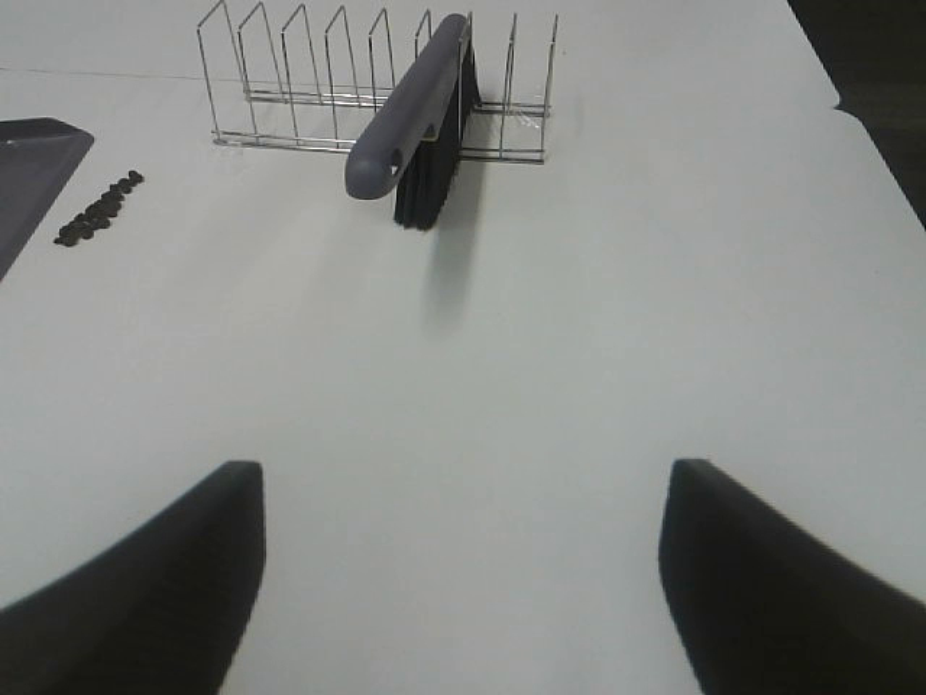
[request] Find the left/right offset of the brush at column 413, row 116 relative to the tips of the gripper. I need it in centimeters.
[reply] Best guess: 2.4 centimeters to the left.
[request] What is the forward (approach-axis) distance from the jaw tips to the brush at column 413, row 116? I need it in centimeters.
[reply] The brush at column 413, row 116: 37.5 centimeters.
